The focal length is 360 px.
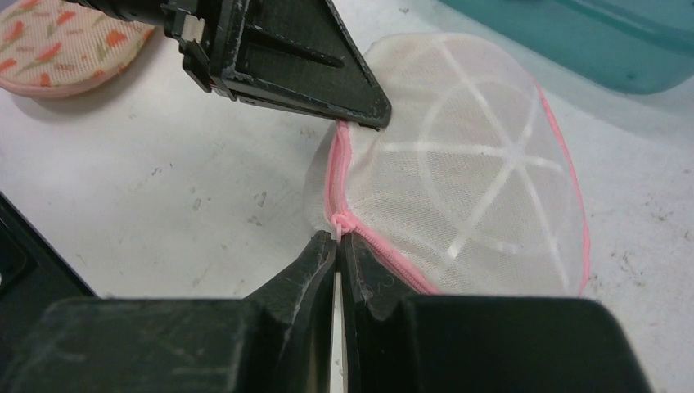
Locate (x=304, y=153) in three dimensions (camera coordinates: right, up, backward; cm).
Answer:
(-3.7, 4.0, -33.4)

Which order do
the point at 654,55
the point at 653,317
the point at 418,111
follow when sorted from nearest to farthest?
the point at 418,111 → the point at 653,317 → the point at 654,55

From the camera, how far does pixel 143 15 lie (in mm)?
154

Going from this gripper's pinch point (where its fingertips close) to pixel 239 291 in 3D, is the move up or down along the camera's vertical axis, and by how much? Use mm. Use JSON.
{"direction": "down", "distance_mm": 58}

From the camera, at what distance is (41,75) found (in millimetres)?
352

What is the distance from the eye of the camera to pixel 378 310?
6.8cm

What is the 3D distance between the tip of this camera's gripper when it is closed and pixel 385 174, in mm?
34

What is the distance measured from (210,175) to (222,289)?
11.0cm

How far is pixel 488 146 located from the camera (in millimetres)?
161

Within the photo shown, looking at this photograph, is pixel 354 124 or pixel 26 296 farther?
pixel 26 296

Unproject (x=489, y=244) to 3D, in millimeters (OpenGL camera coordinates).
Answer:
(62, -21, -151)

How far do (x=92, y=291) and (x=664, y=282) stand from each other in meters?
0.45

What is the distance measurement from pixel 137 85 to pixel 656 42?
0.48m

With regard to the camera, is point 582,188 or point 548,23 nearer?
point 582,188

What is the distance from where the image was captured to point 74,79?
0.35 meters

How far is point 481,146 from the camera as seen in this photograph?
0.16m

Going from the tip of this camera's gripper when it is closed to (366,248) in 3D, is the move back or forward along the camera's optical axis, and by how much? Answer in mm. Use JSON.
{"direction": "back", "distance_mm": 30}

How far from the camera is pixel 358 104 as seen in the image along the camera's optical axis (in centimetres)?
16.9

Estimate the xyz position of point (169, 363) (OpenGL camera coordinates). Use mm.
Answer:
(-15, -14, -30)

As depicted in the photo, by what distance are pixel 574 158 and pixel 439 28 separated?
19.6 centimetres

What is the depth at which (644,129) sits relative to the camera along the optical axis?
309 mm

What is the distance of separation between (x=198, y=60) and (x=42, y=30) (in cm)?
37.6

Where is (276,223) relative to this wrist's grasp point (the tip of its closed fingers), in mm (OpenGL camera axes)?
(-56, -6, -157)

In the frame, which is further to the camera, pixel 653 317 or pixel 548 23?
pixel 548 23

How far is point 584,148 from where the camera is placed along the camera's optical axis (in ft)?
1.01

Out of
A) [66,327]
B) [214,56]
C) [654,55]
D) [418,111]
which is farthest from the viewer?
[654,55]

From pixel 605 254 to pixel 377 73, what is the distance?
0.749ft
